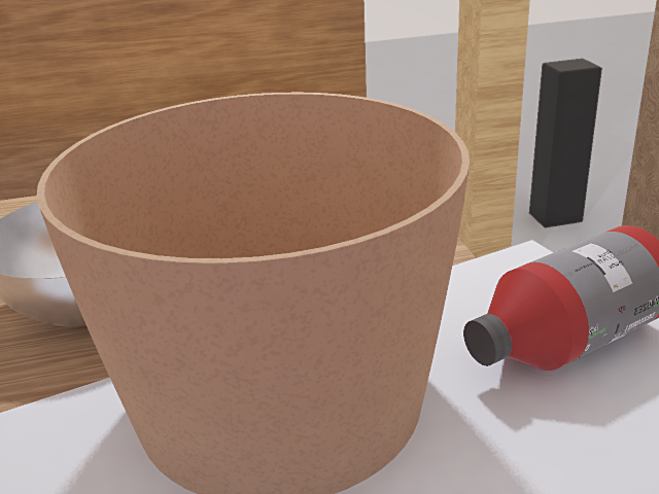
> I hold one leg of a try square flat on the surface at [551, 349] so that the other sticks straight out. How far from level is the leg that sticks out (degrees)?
Around 5 degrees.
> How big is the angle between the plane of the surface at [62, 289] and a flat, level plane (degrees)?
Around 86 degrees.
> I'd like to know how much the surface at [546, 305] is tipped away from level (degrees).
Around 50 degrees.
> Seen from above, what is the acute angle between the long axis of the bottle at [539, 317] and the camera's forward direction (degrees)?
Around 60 degrees.
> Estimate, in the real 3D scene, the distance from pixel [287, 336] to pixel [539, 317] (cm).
Around 19.5cm.
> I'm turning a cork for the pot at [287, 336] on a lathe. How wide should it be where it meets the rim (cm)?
Around 22.0cm.
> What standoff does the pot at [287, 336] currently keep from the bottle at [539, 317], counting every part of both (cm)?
Around 2.3cm.
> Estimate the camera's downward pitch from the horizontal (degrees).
Around 29 degrees.
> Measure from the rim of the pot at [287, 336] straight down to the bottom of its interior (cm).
Around 15.9cm.
